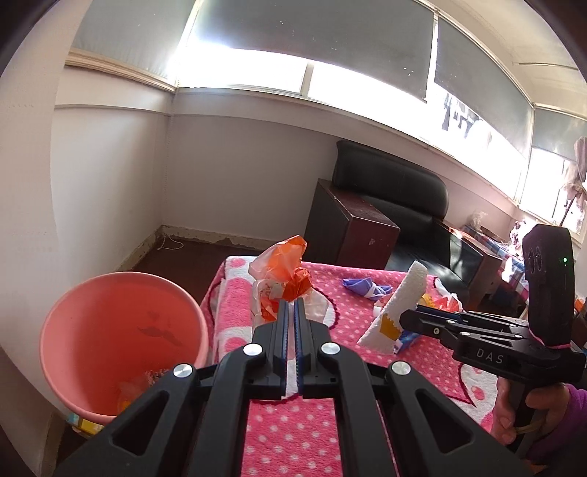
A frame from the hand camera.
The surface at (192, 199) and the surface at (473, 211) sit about 224.1 cm from each other.
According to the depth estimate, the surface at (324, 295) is 38.9 cm from the camera.
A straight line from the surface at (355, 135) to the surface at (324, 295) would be 112.0 cm long.
